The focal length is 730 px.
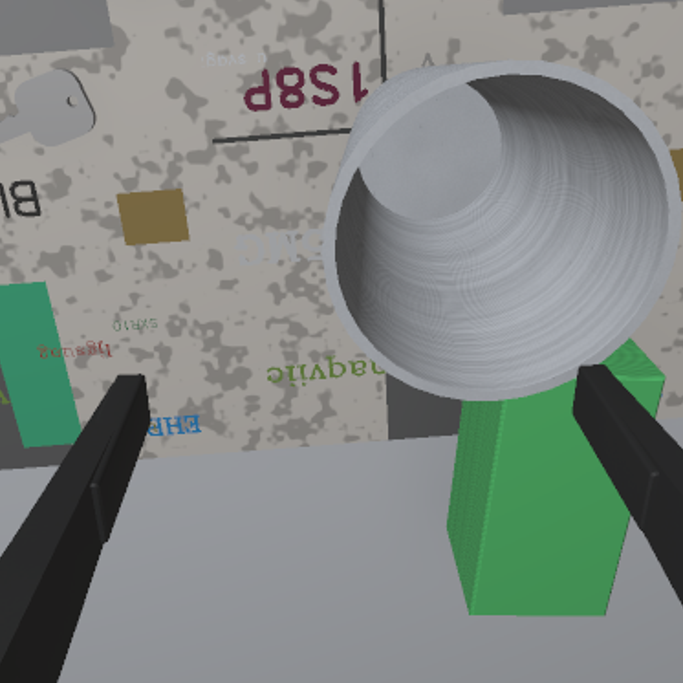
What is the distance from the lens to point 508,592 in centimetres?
30.1

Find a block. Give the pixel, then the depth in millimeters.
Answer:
[541, 500], 281 millimeters

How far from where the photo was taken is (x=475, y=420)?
30.0 centimetres

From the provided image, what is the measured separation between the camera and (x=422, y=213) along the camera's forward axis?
0.279 metres

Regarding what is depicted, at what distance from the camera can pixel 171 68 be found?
254 mm

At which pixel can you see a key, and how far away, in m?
(44,112), 0.256 m

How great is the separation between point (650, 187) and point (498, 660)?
0.303m

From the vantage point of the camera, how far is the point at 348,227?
0.692ft

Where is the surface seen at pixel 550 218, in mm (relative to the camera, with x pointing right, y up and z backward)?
(66, 39, -230)

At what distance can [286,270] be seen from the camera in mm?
292

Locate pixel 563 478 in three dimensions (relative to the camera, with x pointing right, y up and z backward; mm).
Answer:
(82, -50, -277)

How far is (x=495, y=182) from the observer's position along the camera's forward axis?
10.68 inches

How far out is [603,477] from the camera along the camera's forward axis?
277 mm

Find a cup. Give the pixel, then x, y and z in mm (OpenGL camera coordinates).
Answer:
(498, 226), at (55, 41, -255)

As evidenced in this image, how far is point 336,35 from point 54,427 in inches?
8.02

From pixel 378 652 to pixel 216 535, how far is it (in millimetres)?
112
